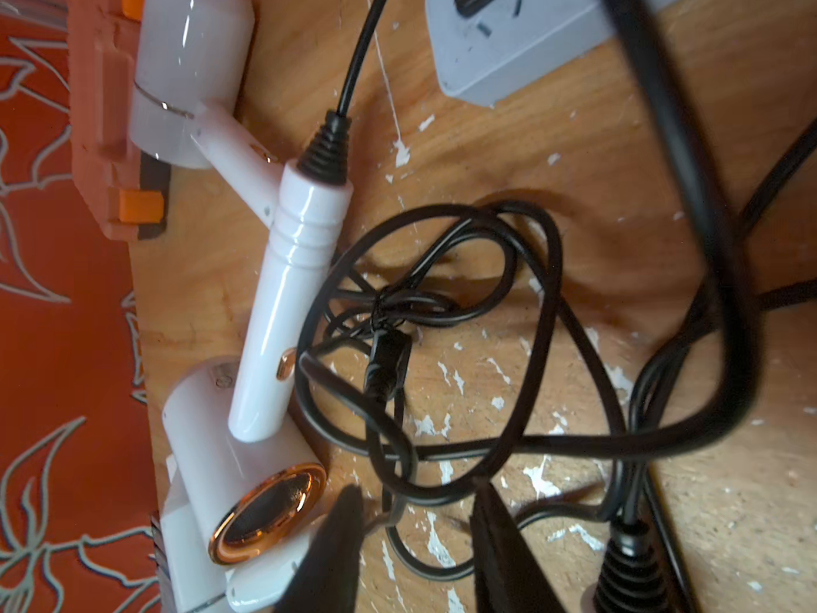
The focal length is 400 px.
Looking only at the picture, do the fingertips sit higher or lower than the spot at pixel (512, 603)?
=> higher
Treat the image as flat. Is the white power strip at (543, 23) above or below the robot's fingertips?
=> above
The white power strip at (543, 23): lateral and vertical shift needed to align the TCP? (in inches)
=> 1.5in to the right; 3.9in up
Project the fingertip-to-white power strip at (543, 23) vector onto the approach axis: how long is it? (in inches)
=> 3.3in
